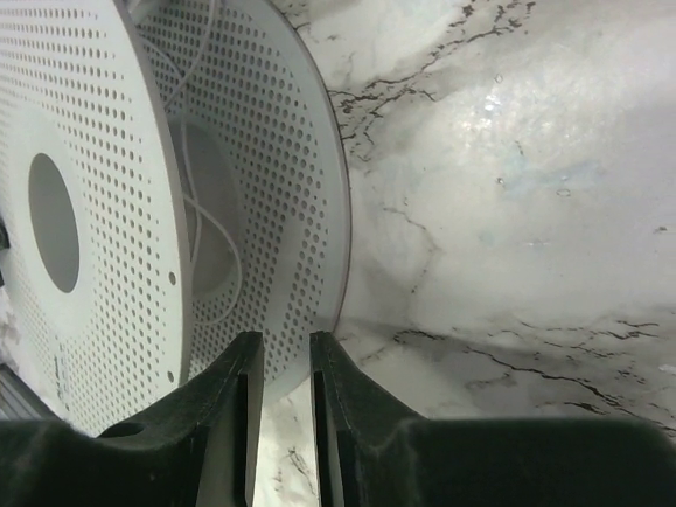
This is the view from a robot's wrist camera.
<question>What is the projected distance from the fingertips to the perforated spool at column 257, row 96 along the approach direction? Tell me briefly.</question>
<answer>Roughly 8.1 cm.</answer>
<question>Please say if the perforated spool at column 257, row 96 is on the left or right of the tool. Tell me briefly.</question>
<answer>The perforated spool at column 257, row 96? left.</answer>
